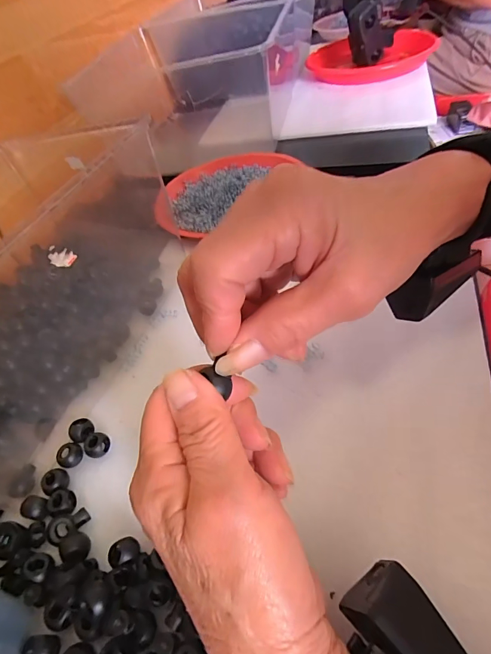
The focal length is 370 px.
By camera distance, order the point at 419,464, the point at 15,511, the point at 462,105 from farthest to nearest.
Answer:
the point at 462,105
the point at 15,511
the point at 419,464

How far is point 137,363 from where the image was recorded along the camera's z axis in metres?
0.361

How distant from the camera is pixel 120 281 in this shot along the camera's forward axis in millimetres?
440

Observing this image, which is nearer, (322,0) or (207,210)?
(207,210)

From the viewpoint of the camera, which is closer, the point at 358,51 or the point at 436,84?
the point at 358,51

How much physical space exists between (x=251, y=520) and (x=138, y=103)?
39.35 inches

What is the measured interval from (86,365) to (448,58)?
2.596 m

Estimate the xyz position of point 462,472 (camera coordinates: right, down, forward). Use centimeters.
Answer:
(14.3, 9.6, 24.7)

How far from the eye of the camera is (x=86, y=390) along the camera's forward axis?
0.346 meters

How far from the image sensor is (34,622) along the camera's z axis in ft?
0.763

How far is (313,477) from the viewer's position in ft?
0.840

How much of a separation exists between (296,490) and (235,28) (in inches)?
40.10

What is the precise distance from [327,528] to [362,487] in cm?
3.6

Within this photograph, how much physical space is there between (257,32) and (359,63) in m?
0.281

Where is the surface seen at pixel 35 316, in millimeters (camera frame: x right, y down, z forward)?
(-219, -11, 391)

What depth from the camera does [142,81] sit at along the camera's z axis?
2.912 feet

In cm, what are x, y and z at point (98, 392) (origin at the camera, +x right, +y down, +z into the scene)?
(-13.5, 6.0, 34.4)

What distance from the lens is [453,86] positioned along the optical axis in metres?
2.119

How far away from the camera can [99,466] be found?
11.73 inches

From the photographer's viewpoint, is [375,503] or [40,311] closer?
[375,503]

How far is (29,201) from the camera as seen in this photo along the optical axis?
502 millimetres

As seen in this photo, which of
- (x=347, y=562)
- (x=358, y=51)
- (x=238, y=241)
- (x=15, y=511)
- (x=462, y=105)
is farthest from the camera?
(x=462, y=105)
